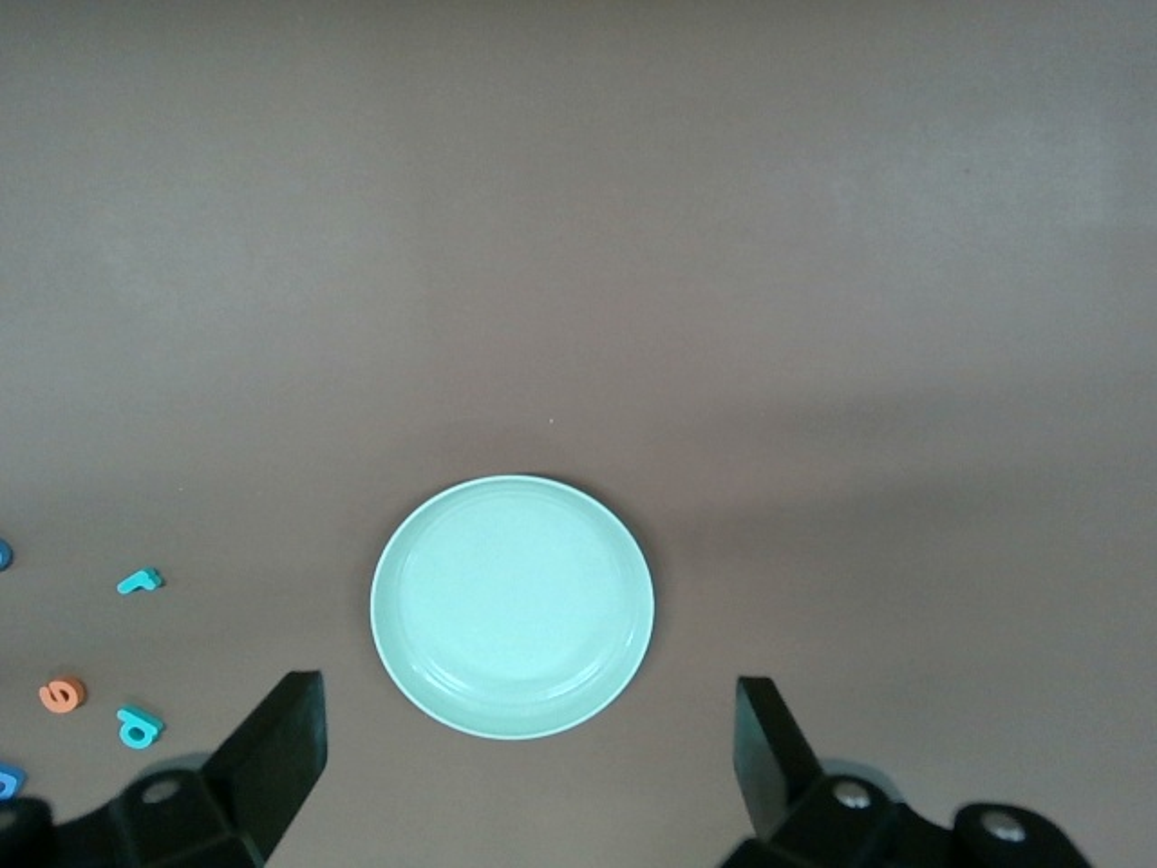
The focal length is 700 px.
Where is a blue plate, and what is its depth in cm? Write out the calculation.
Location: (512, 597)
Opposite edges: (371, 607), (653, 607)
Apparent span = 653 − 371 = 282 px
Physical span ≈ 19.8 cm
Depth = focal length × physical span / apparent span = 700 × 19.8 / 282 = 49.1 cm
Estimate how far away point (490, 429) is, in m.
0.490
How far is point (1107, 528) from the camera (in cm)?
51.5
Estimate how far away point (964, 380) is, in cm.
49.4
